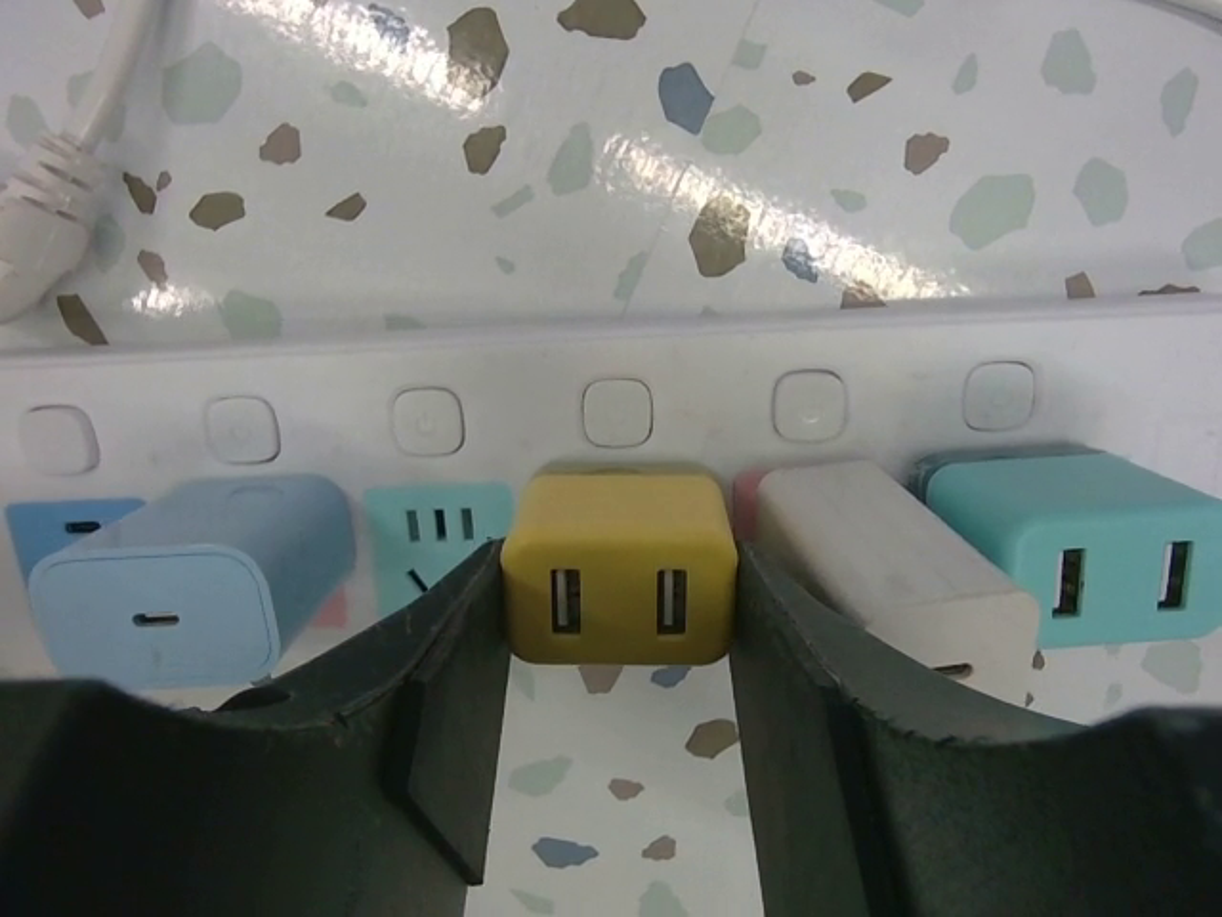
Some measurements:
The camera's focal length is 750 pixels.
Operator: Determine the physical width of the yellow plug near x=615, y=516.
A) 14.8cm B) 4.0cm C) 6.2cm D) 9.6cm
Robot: B
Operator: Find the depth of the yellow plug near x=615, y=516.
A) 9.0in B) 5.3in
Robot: B
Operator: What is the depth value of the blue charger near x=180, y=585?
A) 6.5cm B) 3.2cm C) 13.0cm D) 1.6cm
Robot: C
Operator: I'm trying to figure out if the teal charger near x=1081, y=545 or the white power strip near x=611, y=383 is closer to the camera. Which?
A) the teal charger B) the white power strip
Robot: A
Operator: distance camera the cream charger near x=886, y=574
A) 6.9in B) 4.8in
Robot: B
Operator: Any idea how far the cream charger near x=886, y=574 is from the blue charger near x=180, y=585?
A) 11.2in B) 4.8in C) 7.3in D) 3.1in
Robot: B
